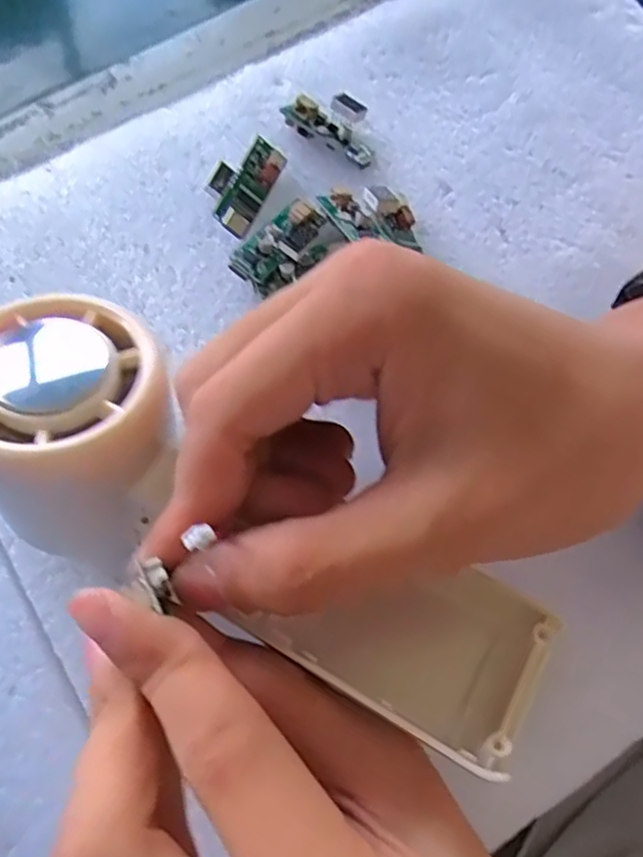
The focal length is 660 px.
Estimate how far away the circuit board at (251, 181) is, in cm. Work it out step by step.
Edge pixels: (266, 140), (219, 223)
Actual size ≈ 3.5 cm
Apparent size = √((266 − 219)² + (223 − 140)²) = 95 px
Distance from the camera = focal length × actual size / apparent size = 660 × 3.5 / 95 = 24.3 cm
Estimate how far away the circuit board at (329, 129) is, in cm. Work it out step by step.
Edge pixels: (279, 108), (372, 159)
Actual size ≈ 4.1 cm
Apparent size = √((372 − 279)² + (159 − 108)²) = 106 px
Distance from the camera = focal length × actual size / apparent size = 660 × 4.1 / 106 = 25.5 cm
